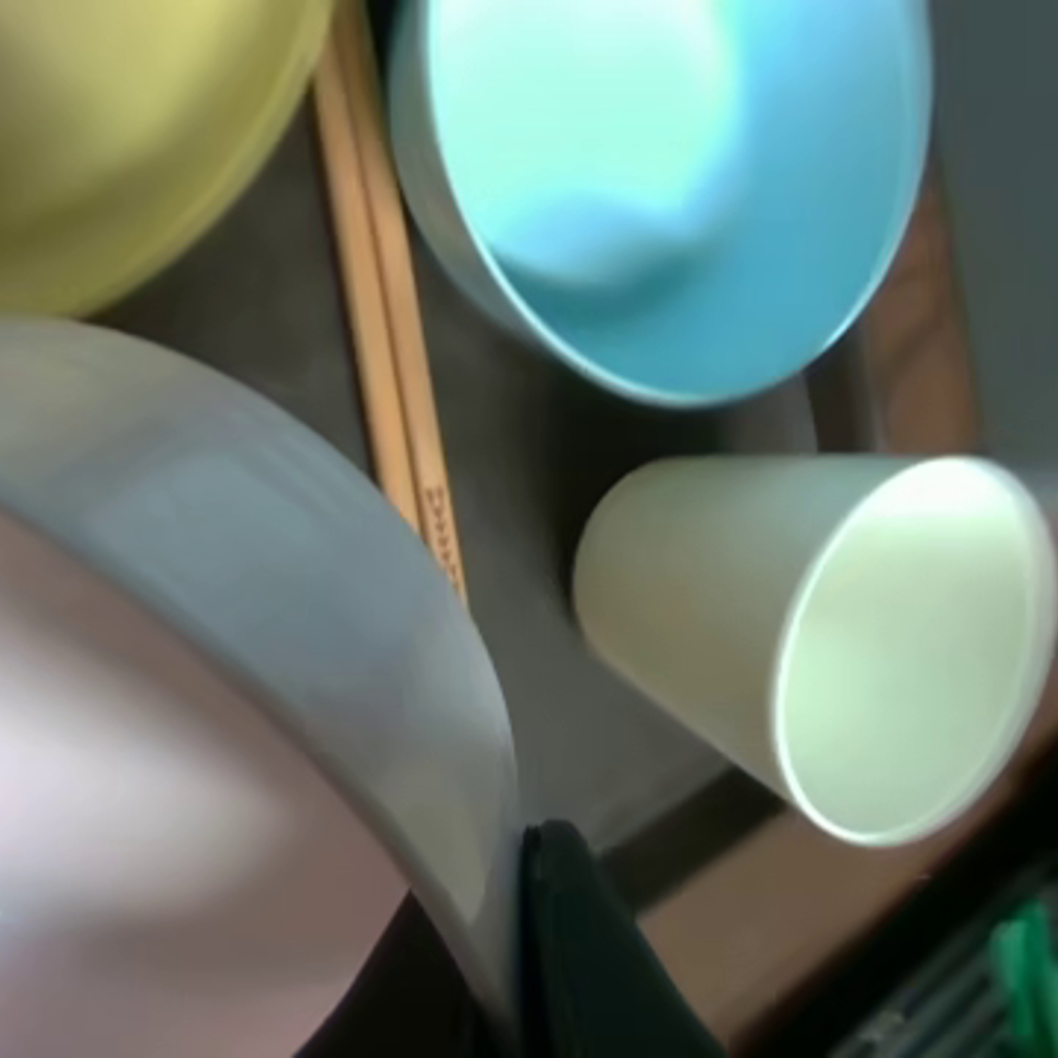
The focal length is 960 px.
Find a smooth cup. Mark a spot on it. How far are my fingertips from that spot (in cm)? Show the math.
Where the fingertips would meet: at (491, 869), depth ≈ 9.5 cm
Smooth cup: at (836, 615), depth ≈ 22.0 cm
Forward = object depth − fingertip depth = 22.0 − 9.5 = 12.5 cm
Right of the fingertips ≈ 7.8 cm
Down from the fingertips ≈ -1.4 cm
Distance = √(forward² + right² + down²) = √(12.5² + 7.8² + (-1.4)²) = 14.8 cm
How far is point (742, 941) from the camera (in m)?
0.296
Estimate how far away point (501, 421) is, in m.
0.224
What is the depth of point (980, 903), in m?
0.331
